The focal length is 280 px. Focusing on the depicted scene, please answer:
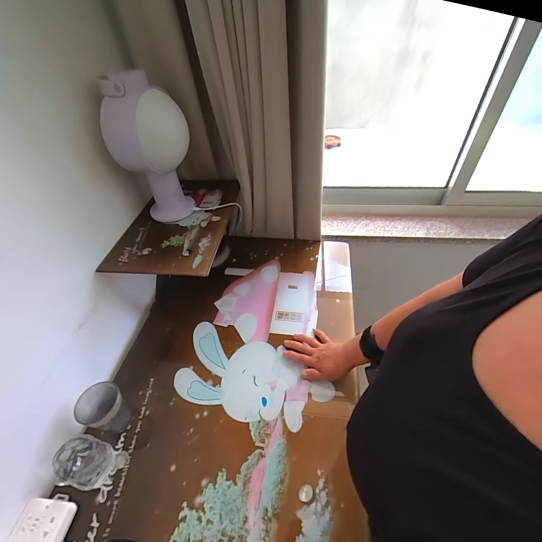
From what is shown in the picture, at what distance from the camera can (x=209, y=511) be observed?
473mm

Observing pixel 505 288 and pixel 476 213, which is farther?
pixel 476 213

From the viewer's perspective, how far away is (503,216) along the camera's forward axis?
40.67 inches

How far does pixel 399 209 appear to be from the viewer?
1091mm

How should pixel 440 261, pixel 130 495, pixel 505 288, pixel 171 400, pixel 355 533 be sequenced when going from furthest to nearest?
pixel 440 261
pixel 171 400
pixel 130 495
pixel 355 533
pixel 505 288

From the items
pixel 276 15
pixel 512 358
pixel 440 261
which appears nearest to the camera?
pixel 512 358

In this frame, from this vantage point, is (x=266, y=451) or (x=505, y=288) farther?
(x=266, y=451)

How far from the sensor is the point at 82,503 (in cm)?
49.2

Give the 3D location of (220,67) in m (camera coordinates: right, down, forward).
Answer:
(-0.098, -0.393, 0.543)

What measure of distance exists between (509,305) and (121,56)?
2.791ft

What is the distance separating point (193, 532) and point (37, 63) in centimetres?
84.4

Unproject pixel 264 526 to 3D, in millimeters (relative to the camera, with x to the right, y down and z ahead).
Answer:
(-10, 414, 456)

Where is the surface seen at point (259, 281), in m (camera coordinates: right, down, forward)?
(-0.034, 0.032, 0.844)

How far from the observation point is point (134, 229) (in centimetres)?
69.0

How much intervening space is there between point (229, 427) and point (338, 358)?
0.26 m

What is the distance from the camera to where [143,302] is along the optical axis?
0.77 metres

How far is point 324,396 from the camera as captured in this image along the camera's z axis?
607 mm

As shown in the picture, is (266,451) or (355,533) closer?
(355,533)

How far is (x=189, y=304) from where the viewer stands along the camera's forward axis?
902mm

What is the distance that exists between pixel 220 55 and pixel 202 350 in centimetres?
62.0

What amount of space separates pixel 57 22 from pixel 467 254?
49.15 inches

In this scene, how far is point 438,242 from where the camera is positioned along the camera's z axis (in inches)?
39.87

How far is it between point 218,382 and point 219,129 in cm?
59.8
